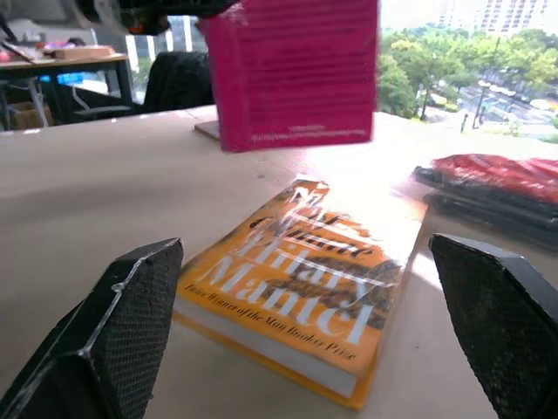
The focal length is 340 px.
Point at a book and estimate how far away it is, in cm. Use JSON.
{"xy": [297, 288], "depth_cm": 23.8}
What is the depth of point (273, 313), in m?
0.22
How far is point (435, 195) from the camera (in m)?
0.38
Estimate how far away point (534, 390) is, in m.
0.06
